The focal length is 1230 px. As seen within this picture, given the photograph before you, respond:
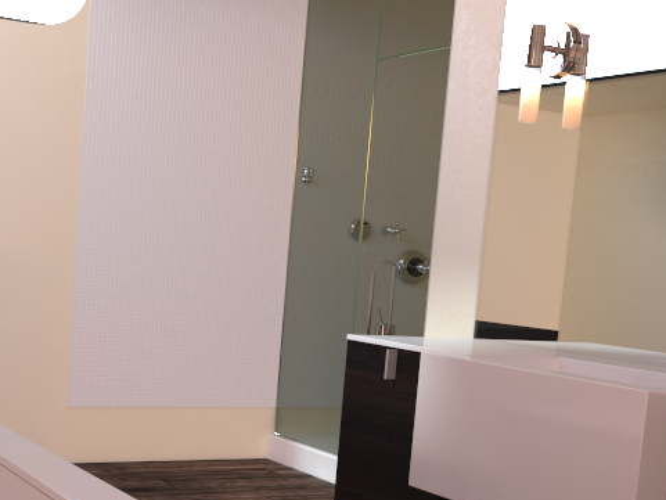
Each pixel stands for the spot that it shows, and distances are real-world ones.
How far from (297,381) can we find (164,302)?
74cm

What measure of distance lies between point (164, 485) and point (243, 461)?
79 cm

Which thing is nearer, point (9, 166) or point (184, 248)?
point (9, 166)

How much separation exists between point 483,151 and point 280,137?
3.11 metres

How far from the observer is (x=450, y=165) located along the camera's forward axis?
3.14 metres

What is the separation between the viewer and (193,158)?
5832 mm

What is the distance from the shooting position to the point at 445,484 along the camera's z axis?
7.49 ft

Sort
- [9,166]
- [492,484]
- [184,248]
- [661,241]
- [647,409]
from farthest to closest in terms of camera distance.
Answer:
[184,248], [9,166], [661,241], [492,484], [647,409]

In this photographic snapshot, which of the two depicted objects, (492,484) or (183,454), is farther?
(183,454)

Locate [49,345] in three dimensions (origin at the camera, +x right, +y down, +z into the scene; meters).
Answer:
(-1.27, 0.43, 5.51)

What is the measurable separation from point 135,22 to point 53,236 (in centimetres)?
103

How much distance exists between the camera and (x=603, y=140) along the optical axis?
8.68ft

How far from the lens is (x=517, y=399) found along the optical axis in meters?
2.12

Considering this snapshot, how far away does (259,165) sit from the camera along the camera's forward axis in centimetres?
600

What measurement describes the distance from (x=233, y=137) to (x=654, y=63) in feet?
11.7

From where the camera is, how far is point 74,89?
5552mm

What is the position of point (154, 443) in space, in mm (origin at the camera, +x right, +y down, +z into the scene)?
(-851, 919, 5784)

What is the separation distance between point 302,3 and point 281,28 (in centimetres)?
17

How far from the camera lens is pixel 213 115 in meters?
5.88

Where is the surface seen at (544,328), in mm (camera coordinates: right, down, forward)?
(475, 176, 2745)

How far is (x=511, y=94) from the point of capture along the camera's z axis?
293cm

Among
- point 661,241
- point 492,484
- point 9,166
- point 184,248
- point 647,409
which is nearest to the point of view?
point 647,409

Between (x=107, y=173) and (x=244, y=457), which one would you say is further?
(x=244, y=457)
